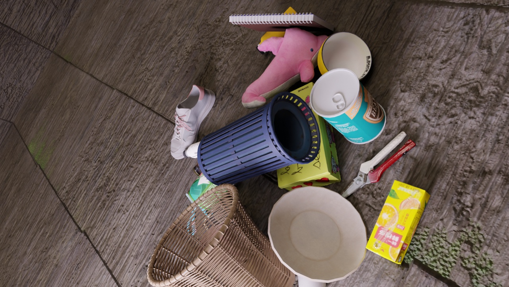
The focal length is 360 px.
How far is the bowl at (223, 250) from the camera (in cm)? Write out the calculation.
Edges: (231, 223), (231, 277)
Physical size ≈ 12.4 cm
Size in pixels = 277 − 223 = 54 px
Depth = focal length × physical size ÷ size in pixels = 360 × 12.4 ÷ 54 = 82.7 cm
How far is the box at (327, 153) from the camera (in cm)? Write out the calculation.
Edges: (303, 85), (320, 186)
Physical size ≈ 22.8 cm
Size in pixels = √((320 − 303)² + (186 − 85)²) = 102 px
Depth = focal length × physical size ÷ size in pixels = 360 × 22.8 ÷ 102 = 80.5 cm
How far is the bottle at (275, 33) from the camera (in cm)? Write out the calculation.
Edges: (296, 12), (259, 52)
Physical size ≈ 15.1 cm
Size in pixels = √((296 − 259)² + (52 − 12)²) = 54 px
Depth = focal length × physical size ÷ size in pixels = 360 × 15.1 ÷ 54 = 100.7 cm
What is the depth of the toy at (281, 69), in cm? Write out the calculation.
Edges: (287, 29), (263, 105)
Physical size ≈ 19.1 cm
Size in pixels = √((287 − 263)² + (105 − 29)²) = 80 px
Depth = focal length × physical size ÷ size in pixels = 360 × 19.1 ÷ 80 = 86.0 cm
